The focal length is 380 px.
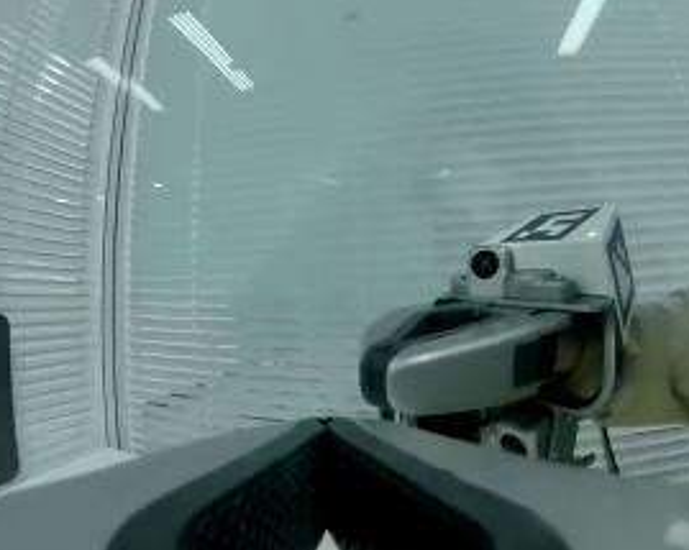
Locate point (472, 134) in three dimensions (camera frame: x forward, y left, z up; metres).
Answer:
(0.543, -0.194, 0.210)

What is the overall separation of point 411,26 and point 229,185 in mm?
413

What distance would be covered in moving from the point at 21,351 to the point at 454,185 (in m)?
0.708

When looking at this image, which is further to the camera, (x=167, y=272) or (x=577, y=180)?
(x=167, y=272)

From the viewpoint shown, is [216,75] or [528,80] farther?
[216,75]

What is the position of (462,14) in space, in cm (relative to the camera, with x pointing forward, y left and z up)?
(55.1, -20.1, 43.6)

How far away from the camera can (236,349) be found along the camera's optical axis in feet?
2.003

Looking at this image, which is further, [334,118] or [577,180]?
[334,118]

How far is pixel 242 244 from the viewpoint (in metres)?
0.616

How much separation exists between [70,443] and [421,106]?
81.1 cm

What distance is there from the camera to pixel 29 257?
1.666 ft

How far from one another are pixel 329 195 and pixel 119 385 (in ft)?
1.673

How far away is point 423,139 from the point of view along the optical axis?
21.99 inches

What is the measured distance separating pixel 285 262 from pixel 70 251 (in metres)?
0.388

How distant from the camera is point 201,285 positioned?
0.629 meters

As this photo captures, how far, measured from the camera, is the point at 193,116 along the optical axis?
2.132ft

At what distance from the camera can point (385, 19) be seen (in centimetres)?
57.9

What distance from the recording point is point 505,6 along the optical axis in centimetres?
53.6

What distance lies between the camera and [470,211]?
54.1 cm

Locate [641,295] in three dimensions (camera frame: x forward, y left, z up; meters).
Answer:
(0.481, -0.426, -0.036)

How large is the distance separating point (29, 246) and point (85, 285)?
13.0cm
